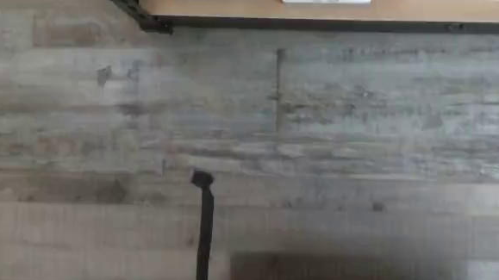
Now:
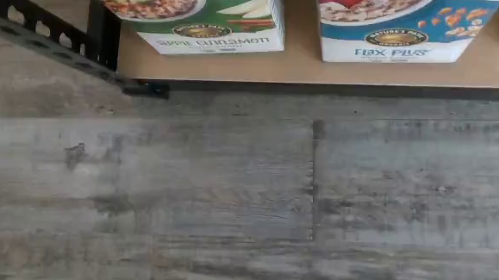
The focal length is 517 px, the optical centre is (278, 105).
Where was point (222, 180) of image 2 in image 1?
[213, 91]
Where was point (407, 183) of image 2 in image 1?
[342, 91]
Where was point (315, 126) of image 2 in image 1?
[279, 52]
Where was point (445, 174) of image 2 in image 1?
[367, 84]
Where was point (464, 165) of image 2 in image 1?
[380, 78]
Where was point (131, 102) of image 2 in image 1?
[145, 36]
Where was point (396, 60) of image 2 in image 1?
[330, 1]
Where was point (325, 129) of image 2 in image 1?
[286, 55]
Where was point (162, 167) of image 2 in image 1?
[169, 83]
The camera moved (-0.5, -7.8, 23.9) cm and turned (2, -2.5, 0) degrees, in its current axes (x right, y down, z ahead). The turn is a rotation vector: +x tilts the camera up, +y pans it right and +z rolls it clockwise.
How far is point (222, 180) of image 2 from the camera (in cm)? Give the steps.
Match in image 1: (213, 91)
Lens distortion: small
Corrected for the turn = (213, 91) rotated by (-2, 2.5, 0) degrees = (236, 109)
Disparity in y = 109 - 180 = -71 px
Pixels from centre = 109 - 105 = 4 px
Depth = (focal length * move down - pixels from centre * move ahead) / disparity = (517 * (-7.8) - 4 * 23.9) / (-71) = (-4032.6 - 95.6) / (-71) = -4128.2 / (-71) = 58.1 cm
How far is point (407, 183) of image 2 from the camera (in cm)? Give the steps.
Match in image 1: (342, 91)
Lens distortion: small
Corrected for the turn = (342, 91) rotated by (-2, 2.5, 0) degrees = (365, 109)
Disparity in y = 109 - 183 = -74 px
Pixels from centre = 109 - 105 = 4 px
Depth = (focal length * move down - pixels from centre * move ahead) / disparity = (517 * (-7.8) - 4 * 23.9) / (-74) = (-4032.6 - 95.6) / (-74) = -4128.2 / (-74) = 55.8 cm
